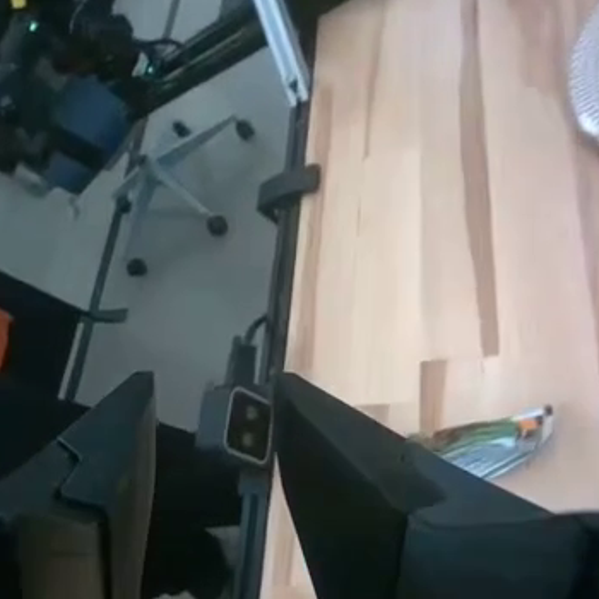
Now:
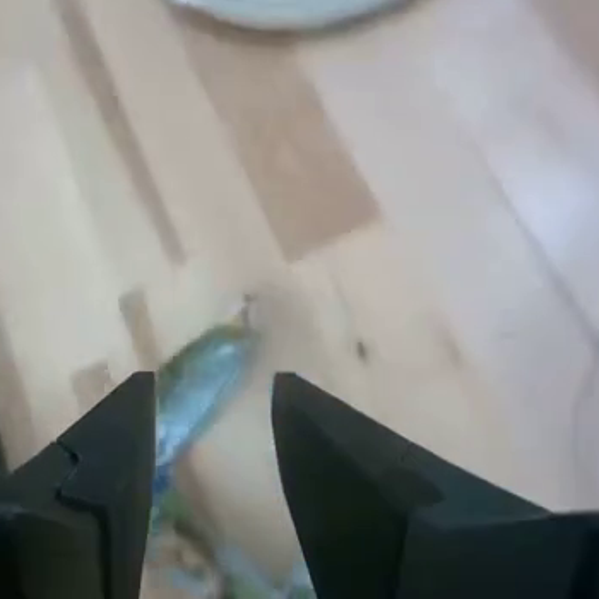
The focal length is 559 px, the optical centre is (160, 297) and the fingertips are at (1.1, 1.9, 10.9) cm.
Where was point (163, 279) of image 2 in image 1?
[470, 362]
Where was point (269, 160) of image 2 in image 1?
out of view
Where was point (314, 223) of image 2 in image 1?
out of view
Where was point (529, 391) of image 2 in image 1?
out of view
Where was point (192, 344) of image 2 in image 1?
[476, 425]
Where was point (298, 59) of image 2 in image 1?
out of view
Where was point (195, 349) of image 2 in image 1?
[477, 430]
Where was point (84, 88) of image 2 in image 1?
[458, 175]
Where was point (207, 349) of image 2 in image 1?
[488, 435]
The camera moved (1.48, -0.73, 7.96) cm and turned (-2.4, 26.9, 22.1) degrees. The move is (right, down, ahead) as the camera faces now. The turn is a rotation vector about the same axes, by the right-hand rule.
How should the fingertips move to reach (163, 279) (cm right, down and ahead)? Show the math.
In image 1: (470, 362)
Lens distortion: small, but the parallax is too slight for a reliable depth
Depth by eye ≈ 28.5 cm
Right of the camera = (x - centre x) * depth / focal length = (163 - 160) * 28.5 / 559 = 0.2 cm
Down from the camera = (y - centre y) * depth / focal length = (279 - 297) * 28.5 / 559 = -0.9 cm
Offset = (right, down, depth) - fingertips = (0.2, -0.9, 28.5) - (1.1, 1.9, 10.9) = (-0.9, -2.8, 17.6) cm
If I closed now, would that point be between the fingertips? no
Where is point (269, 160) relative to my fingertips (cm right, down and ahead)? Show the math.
In image 1: out of view, so can't triangulate
Depth by eye ≈ 27.0 cm
Right of the camera = (x - centre x) * depth / focal length = (269 - 160) * 27.0 / 559 = 5.3 cm
Down from the camera = (y - centre y) * depth / focal length = (160 - 297) * 27.0 / 559 = -6.6 cm
Offset = (right, down, depth) - fingertips = (5.3, -6.6, 27.0) - (1.1, 1.9, 10.9) = (4.2, -8.5, 16.1) cm
If I closed now, would that point be between the fingertips? no
